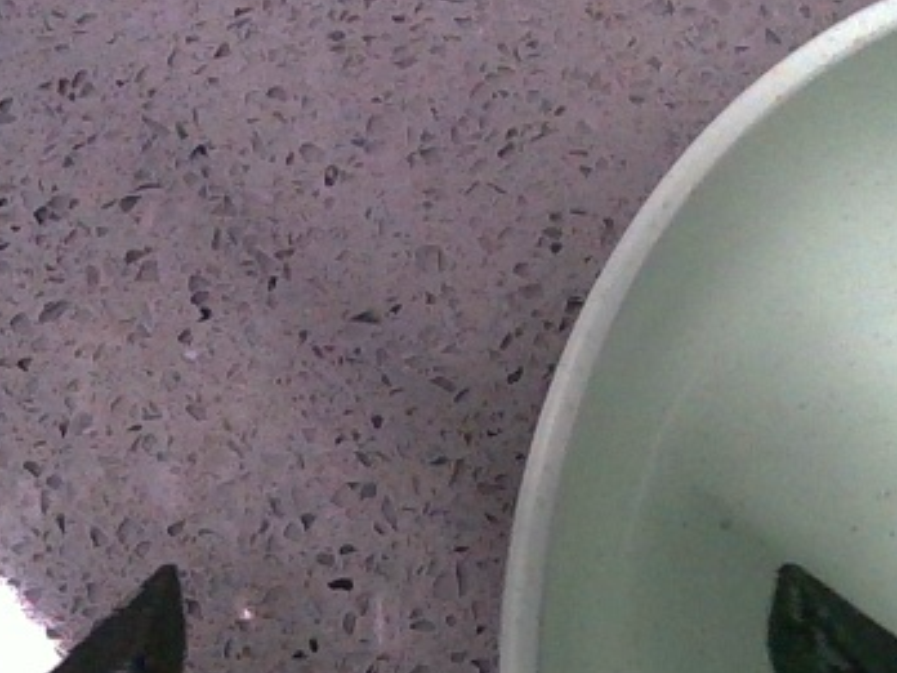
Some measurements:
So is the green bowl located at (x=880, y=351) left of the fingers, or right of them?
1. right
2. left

1

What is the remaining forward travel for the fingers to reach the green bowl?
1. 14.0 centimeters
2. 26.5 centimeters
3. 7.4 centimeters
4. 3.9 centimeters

4

